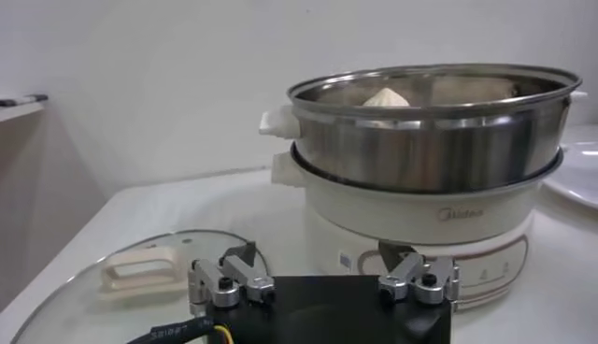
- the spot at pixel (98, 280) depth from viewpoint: 41.4 centimetres
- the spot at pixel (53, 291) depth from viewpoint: 40.6 centimetres
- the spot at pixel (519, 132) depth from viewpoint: 23.2 centimetres
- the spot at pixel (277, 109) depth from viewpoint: 37.1 centimetres
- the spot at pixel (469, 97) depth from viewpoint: 42.9 centimetres
